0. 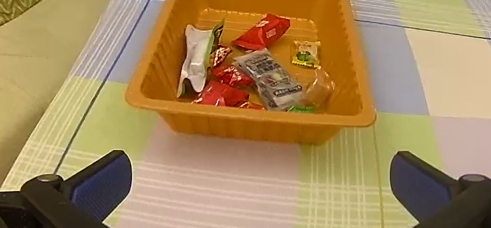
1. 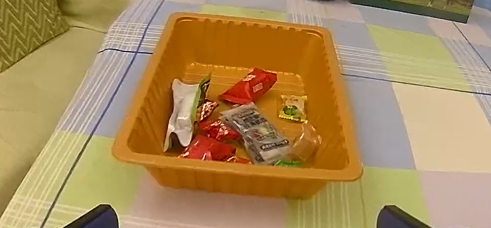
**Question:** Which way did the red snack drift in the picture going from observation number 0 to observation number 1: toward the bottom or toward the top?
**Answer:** toward the bottom

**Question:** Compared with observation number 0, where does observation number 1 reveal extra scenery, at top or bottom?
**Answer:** top

